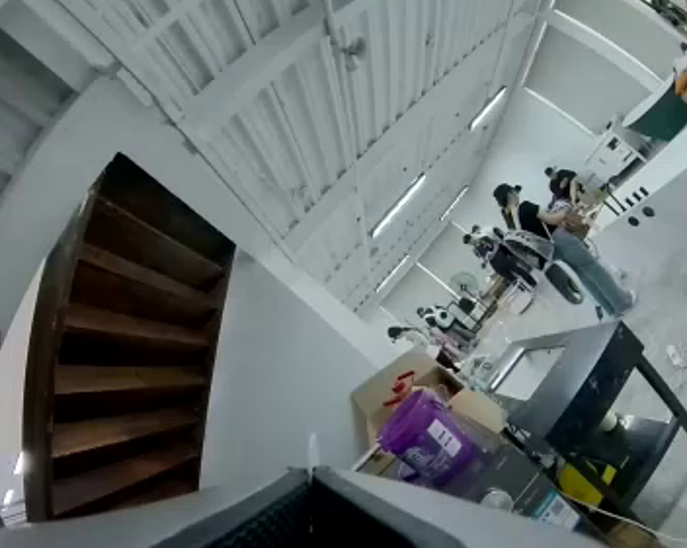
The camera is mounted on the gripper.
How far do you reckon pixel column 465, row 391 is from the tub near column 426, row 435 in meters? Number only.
0.74
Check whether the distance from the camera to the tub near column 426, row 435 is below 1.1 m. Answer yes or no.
yes
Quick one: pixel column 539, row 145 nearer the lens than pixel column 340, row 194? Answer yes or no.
no
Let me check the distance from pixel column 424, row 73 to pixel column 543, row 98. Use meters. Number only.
3.42
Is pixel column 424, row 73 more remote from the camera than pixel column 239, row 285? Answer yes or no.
yes
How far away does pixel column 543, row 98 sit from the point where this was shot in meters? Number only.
4.66
